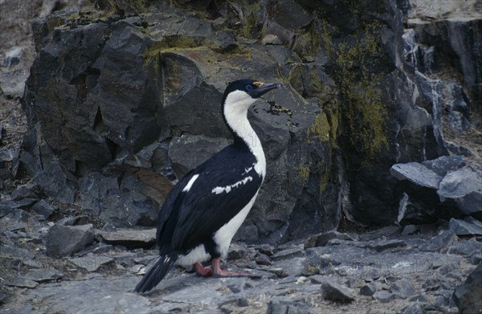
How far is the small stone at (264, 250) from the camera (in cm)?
1489.1
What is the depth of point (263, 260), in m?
14.223
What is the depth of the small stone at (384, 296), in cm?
1106.2
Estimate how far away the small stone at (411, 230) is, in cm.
1646.9
